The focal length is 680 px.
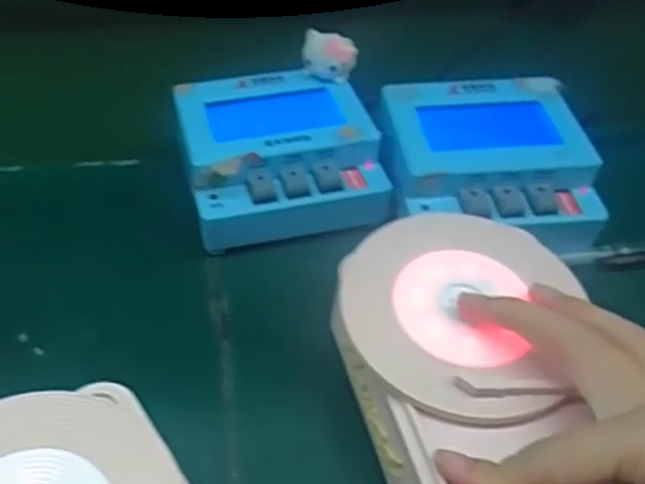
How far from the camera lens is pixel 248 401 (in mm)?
304

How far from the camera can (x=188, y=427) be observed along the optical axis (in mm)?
293

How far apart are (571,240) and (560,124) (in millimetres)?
63

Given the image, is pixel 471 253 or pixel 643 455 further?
pixel 471 253

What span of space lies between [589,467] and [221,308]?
0.183 metres

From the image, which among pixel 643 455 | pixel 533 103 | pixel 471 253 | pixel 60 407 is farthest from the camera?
pixel 533 103

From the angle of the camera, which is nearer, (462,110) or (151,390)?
(151,390)

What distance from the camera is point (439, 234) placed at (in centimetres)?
31.5

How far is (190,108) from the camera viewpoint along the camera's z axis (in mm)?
373

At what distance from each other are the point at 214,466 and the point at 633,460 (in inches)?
6.26

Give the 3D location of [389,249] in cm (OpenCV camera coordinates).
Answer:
(2.9, 0.3, 30.4)

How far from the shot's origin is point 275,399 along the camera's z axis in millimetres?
306

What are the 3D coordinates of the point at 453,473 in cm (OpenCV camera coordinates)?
(4.5, 8.0, 23.8)

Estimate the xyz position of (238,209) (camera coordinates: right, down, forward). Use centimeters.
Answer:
(-4.3, -1.6, 34.5)

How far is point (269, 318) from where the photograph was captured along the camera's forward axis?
334 mm

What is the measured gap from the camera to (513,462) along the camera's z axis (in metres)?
0.229

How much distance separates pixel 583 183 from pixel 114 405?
0.849ft

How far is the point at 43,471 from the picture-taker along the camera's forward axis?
0.226m

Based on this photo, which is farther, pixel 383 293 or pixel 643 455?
pixel 383 293

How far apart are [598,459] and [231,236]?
0.657 ft

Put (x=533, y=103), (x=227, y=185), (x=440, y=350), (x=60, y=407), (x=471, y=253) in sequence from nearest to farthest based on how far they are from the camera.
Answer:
(x=60, y=407) < (x=440, y=350) < (x=471, y=253) < (x=227, y=185) < (x=533, y=103)

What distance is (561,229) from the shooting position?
371 millimetres

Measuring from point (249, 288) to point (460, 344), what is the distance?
11.8cm
